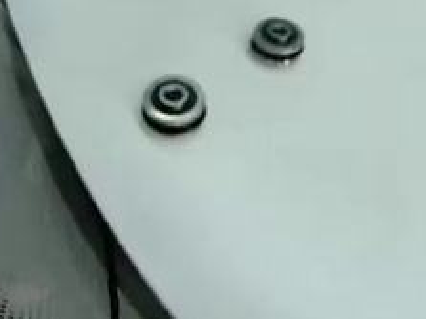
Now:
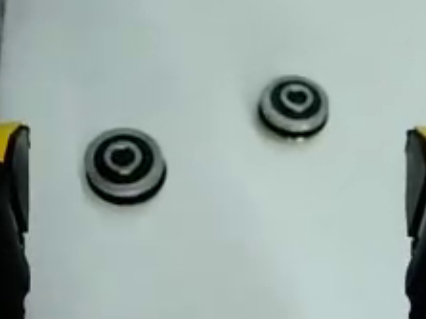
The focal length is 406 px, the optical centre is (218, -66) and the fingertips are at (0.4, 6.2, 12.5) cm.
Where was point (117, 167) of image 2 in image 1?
[170, 102]
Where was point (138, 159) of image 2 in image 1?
[186, 96]
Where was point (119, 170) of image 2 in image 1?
[172, 105]
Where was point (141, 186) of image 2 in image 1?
[190, 116]
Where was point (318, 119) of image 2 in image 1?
[297, 45]
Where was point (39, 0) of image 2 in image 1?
out of view
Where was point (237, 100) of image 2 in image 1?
[232, 43]
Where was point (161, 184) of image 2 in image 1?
[204, 114]
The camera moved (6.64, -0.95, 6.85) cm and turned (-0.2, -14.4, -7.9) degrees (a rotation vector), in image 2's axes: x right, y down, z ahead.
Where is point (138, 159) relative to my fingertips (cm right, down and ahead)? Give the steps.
In image 1: (186, 96)
Lens distortion: large, but it mostly cancels out here
With the camera's turn undone = (186, 96) rotated by (0.2, 14.4, 7.9) degrees = (266, 96)
Shift in x = 266 - 138 = 128 px
Pixels from centre = 266 - 218 = 48 px
Depth = (focal length * move right - pixels from centre * move ahead) / shift = (406 * 6.64 - 48 * 6.85) / 128 = (2695.84 - 328.8) / 128 = 2367.04 / 128 = 18.5 cm
Right of the camera: about -4.1 cm
Down from the camera: about 11.7 cm
Offset = (right, down, depth) - fingertips = (-4.1, 11.7, 18.5) - (0.4, 6.2, 12.5) = (-4.5, 5.5, 6.0) cm
Would the fingertips close on that exact spot? no
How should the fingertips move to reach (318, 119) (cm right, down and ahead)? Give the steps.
In image 1: (297, 45)
Lens distortion: large, but it mostly cancels out here
With the camera's turn undone = (297, 45) rotated by (0.2, 14.4, 7.9) degrees = (392, 70)
Shift in x = 392 - 318 = 74 px
Pixels from centre = 392 - 218 = 174 px
Depth = (focal length * move right - pixels from centre * move ahead) / shift = (406 * 6.64 - 174 * 6.85) / 74 = (2695.84 - 1191.9) / 74 = 1503.94 / 74 = 20.3 cm
Right of the camera: about 5.5 cm
Down from the camera: about 10.2 cm
Offset = (right, down, depth) - fingertips = (5.5, 10.2, 20.3) - (0.4, 6.2, 12.5) = (5.1, 4.0, 7.8) cm
Would the fingertips close on that exact spot? no
